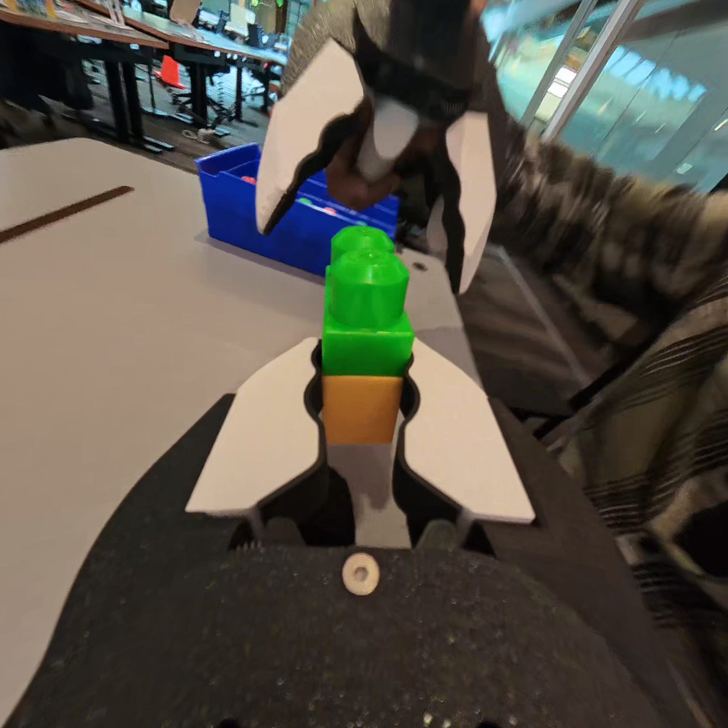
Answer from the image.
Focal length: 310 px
Does the spot at pixel x=382, y=98 fall at a range of less than 8 cm from the camera?
Answer: No
Find the distance between the spot at pixel x=655, y=128 and the camera. [centimetres] Digits only.
Answer: 288.7
What's the length of the vector from the spot at pixel x=252, y=651 to the spot at pixel x=394, y=382? [centimetres] Digits only.
Answer: 8.5
what is distance of the spot at pixel x=643, y=377 to the camera
[centimetres] Digits only.
Answer: 29.0
